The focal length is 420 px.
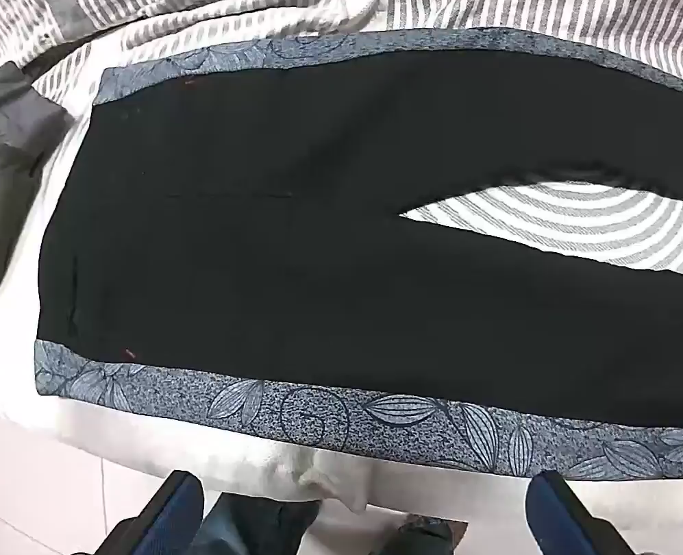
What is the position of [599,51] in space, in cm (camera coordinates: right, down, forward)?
(23.4, -22.9, 30.9)

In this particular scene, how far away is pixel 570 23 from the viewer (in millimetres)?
325

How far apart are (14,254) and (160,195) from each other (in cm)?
22.4

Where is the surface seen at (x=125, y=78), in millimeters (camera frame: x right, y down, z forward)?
(-231, -224, 381)

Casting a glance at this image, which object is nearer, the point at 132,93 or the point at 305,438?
the point at 305,438

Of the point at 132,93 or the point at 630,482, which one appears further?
the point at 132,93

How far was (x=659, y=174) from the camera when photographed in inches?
10.55

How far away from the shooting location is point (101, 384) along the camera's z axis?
30.9 cm

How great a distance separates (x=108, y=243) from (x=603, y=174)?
15.95 inches

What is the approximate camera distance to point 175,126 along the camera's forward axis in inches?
14.09

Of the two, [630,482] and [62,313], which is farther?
[62,313]

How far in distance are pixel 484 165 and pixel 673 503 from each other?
31.3cm

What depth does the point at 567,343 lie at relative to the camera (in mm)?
249

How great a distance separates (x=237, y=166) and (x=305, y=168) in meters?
0.057

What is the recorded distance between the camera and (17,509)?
88.1cm

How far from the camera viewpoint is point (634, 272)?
0.257 meters

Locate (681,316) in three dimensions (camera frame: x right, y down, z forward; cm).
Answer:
(24.8, 1.6, 23.9)

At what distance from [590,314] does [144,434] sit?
364 mm

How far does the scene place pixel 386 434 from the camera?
265mm

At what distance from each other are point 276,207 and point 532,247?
0.614 ft

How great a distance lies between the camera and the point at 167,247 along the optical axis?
31.9cm
